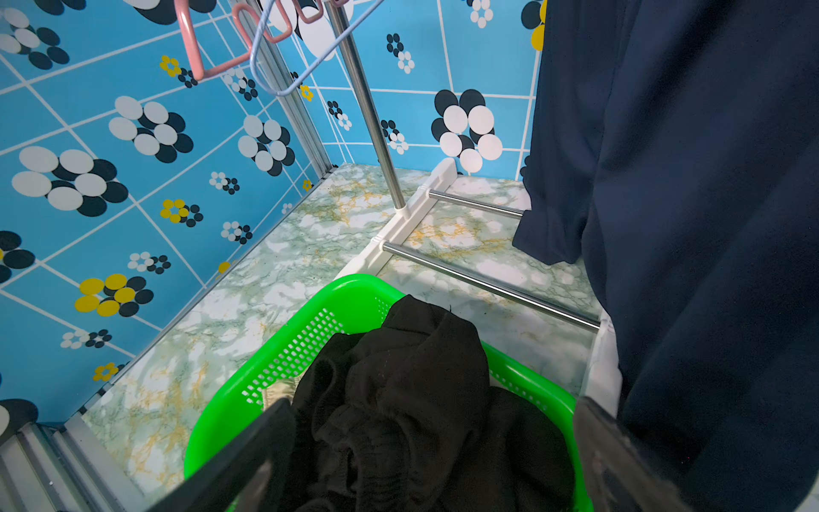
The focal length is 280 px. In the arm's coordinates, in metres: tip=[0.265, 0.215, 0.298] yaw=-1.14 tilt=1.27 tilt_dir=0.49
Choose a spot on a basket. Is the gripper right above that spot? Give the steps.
Basket: pixel (351, 304)
Going straight down, the gripper lands at: (465, 499)
Error right in the image: about -0.151 m
Error up in the image: about 0.217 m
Image right, in the arm's axes = (cos(yaw), sin(yaw)) = (cos(-1.14), sin(-1.14)) = (0.418, -0.909)
Image up, in the arm's axes = (-sin(yaw), cos(yaw)) = (0.909, 0.418)
Move = error right * image right + error up * image up = -0.151 * (0.418, -0.909) + 0.217 * (0.909, 0.418) = (0.134, 0.228) m
Target = tip + move = (0.265, 0.215) + (0.134, 0.228) = (0.399, 0.443) m
Distance to move = sqrt(0.134^2 + 0.228^2) = 0.264 m
Lined up (within 0.02 m)? 0.264 >= 0.02, so no
